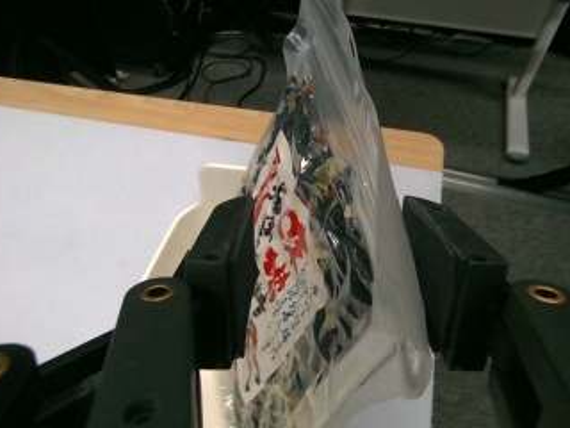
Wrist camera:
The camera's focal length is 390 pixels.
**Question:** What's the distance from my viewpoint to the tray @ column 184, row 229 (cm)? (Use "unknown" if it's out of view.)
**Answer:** Looking through the camera, the tray @ column 184, row 229 is about 30.8 cm away.

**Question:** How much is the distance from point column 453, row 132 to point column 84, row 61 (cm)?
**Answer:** In the real scene, point column 453, row 132 and point column 84, row 61 are separated by 140.1 cm, point to point.

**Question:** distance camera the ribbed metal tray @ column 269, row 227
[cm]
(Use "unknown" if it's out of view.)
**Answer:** unknown

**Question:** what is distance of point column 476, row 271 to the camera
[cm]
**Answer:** From the lens, point column 476, row 271 is about 7.0 cm away.

